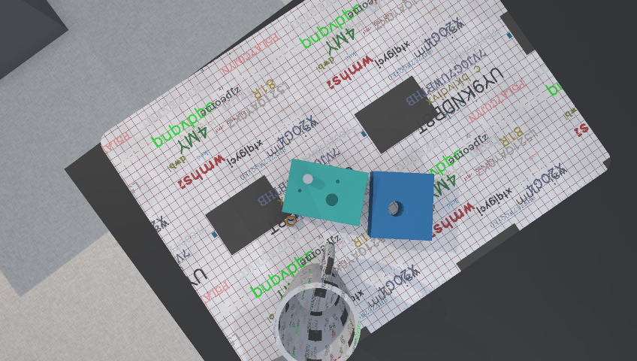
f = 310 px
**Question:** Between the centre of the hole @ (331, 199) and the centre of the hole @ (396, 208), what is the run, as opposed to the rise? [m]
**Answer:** 0.077 meters

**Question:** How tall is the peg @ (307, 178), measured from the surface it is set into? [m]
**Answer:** 0.009 meters

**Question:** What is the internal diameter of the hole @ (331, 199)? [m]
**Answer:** 0.014 meters

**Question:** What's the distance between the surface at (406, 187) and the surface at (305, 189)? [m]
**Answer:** 0.119 meters

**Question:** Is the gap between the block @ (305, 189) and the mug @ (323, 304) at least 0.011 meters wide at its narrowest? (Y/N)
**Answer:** Y

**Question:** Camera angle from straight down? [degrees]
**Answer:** 2 degrees

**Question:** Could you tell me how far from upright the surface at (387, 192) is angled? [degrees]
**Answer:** 90 degrees

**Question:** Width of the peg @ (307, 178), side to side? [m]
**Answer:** 0.011 meters

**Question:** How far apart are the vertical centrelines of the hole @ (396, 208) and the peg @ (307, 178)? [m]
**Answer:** 0.109 meters

